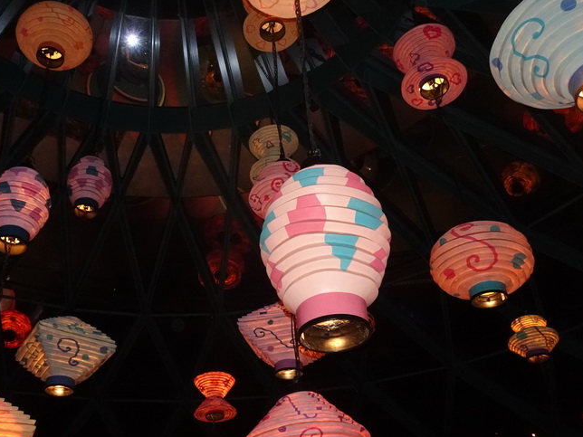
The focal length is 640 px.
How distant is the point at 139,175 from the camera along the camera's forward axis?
39.7 feet

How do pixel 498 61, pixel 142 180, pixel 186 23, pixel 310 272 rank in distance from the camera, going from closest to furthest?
pixel 310 272
pixel 498 61
pixel 186 23
pixel 142 180

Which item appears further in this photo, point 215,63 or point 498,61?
point 215,63

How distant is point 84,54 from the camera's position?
23.9ft

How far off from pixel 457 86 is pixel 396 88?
6.78ft

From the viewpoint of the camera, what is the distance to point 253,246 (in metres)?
12.3

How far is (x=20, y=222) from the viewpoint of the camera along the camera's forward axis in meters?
7.09

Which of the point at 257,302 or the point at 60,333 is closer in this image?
the point at 60,333

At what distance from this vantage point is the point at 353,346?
3.34 metres

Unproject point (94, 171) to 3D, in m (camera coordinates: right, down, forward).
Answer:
(-2.86, -0.68, 9.08)

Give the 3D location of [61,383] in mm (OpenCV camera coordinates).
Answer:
(-2844, 2033, 7602)

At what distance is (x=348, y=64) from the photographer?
9039 millimetres

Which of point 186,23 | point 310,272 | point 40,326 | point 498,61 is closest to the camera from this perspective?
point 310,272

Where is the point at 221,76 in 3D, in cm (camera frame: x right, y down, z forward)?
(-114, -229, 1032)

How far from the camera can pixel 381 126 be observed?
398 inches

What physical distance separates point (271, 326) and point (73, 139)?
22.1 feet

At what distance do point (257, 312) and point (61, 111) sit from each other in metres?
5.29

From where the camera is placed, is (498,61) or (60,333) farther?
(60,333)

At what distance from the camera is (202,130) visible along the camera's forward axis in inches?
410

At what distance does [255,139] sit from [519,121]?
3.95 metres

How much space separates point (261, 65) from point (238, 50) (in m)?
0.61

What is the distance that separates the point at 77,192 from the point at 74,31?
2.69m

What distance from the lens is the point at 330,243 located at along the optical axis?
128 inches
